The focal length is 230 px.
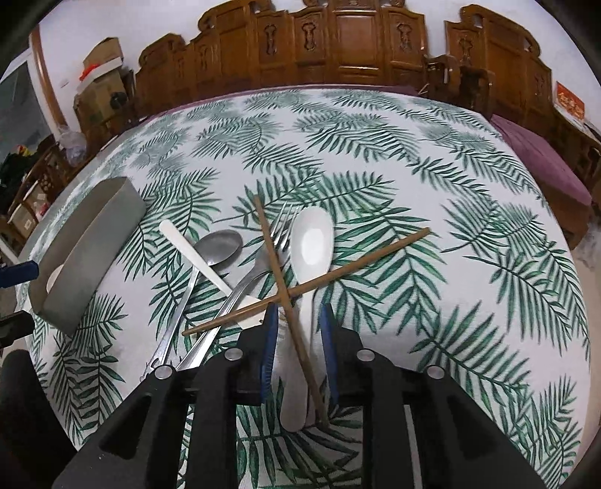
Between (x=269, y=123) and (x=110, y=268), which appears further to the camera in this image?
(x=269, y=123)

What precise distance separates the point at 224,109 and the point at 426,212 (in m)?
0.55

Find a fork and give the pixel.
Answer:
(284, 229)

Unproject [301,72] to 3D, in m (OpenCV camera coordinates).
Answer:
(0.010, -0.955, 0.950)

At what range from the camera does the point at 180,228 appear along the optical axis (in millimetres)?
223

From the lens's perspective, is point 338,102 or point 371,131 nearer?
point 371,131

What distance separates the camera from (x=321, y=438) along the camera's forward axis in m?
0.10

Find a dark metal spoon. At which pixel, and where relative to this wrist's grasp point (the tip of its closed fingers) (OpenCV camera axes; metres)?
[220,247], offset (-0.070, -0.042, 0.066)

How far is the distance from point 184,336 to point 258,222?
0.392ft

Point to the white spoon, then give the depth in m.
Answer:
(311, 240), 0.169 m

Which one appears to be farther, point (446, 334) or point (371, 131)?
point (371, 131)

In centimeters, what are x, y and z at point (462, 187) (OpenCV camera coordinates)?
(18.6, -7.5, 20.8)

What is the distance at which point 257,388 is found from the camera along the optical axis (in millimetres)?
65

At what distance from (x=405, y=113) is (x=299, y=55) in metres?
0.97

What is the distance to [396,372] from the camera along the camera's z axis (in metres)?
0.07

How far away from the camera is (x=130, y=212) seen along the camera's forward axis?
0.745 ft

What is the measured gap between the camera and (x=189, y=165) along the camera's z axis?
1.029 ft

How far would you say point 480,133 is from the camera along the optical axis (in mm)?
301

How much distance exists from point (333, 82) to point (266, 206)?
1111 mm

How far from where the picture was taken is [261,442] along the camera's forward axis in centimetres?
10.2
